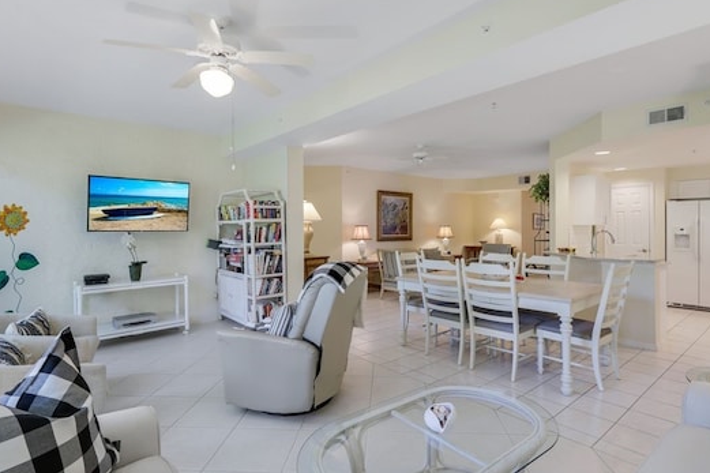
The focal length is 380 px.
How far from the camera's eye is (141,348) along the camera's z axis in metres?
4.04

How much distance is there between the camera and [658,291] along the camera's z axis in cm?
384

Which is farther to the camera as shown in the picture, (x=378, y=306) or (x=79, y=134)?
(x=378, y=306)

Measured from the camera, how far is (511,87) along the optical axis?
129 inches

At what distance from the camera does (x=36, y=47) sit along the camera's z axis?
2578mm

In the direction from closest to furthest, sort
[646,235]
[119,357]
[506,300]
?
[506,300]
[119,357]
[646,235]

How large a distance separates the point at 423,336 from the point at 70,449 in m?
3.76

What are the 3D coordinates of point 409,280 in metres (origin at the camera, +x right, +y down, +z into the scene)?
(0.57, 0.45, 4.03)

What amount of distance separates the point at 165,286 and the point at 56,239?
1.23 meters

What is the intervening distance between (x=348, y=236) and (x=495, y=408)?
5.52 metres

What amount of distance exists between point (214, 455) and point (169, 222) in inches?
122

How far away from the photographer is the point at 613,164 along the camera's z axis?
5.53 m

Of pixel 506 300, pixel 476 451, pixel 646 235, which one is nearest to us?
pixel 476 451

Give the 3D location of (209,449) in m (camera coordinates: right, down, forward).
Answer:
(-0.82, 1.19, 2.19)

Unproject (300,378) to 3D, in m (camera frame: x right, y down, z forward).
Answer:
(-0.34, 0.87, 2.40)

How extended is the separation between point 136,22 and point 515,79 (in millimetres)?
2355

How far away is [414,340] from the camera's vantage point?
4282mm

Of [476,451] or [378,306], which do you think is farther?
[378,306]

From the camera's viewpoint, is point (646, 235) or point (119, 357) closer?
point (119, 357)

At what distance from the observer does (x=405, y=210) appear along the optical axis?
8.29m

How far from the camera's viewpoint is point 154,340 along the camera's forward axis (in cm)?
432

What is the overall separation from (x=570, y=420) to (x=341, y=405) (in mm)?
1491

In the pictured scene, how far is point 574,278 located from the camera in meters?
4.43
